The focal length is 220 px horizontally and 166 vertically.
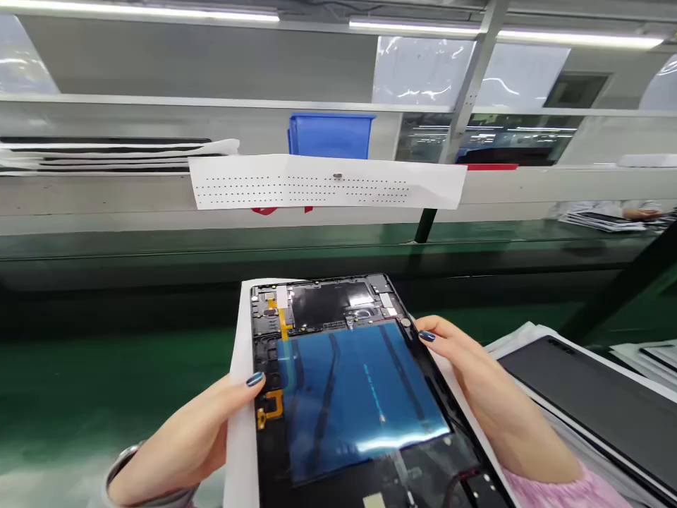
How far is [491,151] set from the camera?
729 millimetres

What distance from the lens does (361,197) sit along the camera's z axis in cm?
25.4

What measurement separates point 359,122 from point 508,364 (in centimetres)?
71.8

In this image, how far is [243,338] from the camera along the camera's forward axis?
7.44 inches

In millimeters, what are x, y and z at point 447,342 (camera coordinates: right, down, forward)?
(95, 104, 202)

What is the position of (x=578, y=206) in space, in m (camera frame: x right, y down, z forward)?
(1.835, -0.487, 1.807)

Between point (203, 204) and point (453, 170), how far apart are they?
0.903ft

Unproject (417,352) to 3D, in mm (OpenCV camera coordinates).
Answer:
(74, 123, 214)

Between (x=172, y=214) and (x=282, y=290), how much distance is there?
33.8 cm

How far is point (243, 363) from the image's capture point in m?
0.175

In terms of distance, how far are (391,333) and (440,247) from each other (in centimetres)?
112.8

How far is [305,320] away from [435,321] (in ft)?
0.472

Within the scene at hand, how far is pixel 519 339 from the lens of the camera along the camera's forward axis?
44.5 cm

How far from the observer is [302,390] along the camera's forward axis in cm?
17.3

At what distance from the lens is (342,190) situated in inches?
9.67

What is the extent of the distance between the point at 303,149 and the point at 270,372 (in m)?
0.591

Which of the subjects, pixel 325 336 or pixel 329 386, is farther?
pixel 325 336

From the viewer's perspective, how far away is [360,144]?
55.4cm

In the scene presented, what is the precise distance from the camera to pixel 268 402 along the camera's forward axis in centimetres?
16.4
